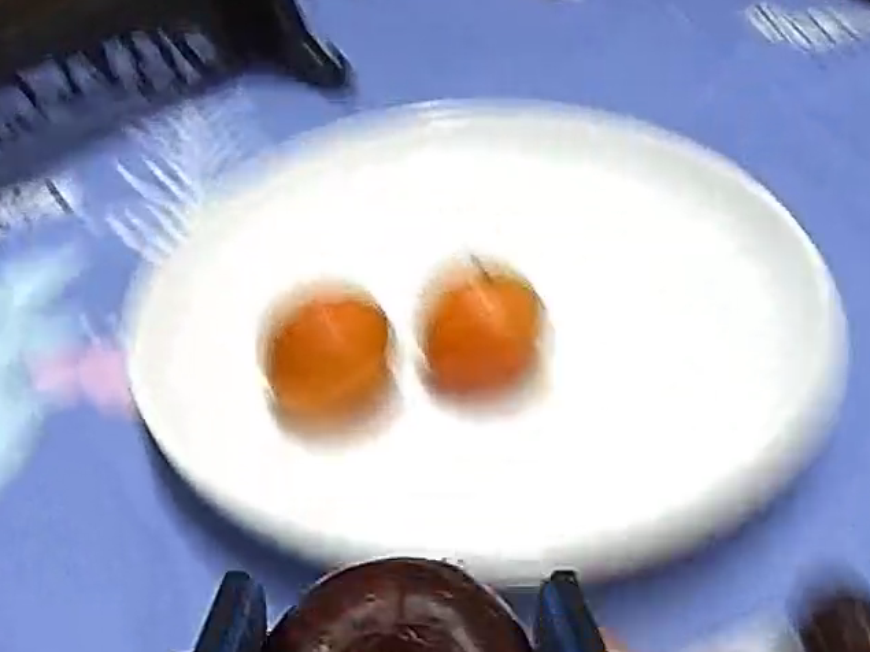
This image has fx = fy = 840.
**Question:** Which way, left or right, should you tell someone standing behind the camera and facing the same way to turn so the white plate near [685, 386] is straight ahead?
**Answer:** right

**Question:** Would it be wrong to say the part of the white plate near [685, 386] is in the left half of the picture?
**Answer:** yes

